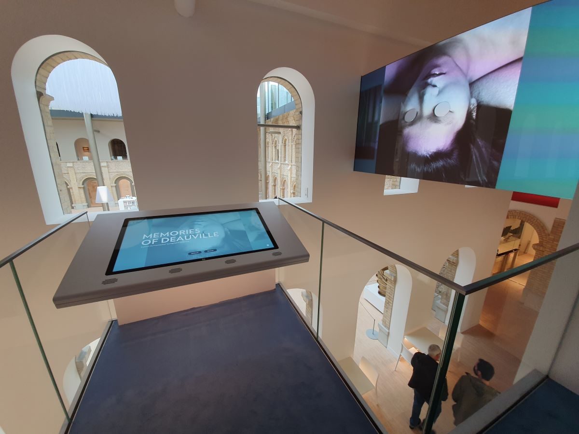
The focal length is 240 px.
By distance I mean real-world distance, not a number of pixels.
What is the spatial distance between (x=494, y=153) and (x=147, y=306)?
353 centimetres

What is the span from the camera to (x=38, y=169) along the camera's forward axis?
2143 mm

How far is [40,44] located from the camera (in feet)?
6.52

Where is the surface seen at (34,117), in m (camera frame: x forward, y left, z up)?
(2.14, 2.26, 0.88)

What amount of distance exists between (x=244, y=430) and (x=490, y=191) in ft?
20.2

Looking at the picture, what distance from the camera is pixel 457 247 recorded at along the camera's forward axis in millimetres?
5203

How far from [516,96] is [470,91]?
13.7 inches

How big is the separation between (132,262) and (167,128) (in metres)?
1.50

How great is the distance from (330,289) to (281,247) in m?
2.48

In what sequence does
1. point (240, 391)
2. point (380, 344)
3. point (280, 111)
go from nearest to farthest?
point (240, 391), point (380, 344), point (280, 111)

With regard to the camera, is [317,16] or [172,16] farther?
[317,16]

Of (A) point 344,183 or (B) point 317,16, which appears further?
(A) point 344,183

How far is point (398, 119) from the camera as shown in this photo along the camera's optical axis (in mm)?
2773

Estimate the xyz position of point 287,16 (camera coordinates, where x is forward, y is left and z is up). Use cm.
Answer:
(266, 2, 221)

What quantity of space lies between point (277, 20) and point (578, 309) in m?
3.48

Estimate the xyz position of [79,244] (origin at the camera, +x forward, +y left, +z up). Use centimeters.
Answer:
(231, 201, -27)

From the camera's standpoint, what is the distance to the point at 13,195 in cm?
204

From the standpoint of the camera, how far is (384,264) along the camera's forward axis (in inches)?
169

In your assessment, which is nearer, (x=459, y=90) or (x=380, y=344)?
(x=459, y=90)

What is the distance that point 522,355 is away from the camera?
68.5 inches

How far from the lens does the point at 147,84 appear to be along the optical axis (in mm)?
2256

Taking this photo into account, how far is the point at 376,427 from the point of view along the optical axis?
1453 millimetres

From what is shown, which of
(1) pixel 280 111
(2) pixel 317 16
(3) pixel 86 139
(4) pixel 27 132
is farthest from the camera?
(3) pixel 86 139
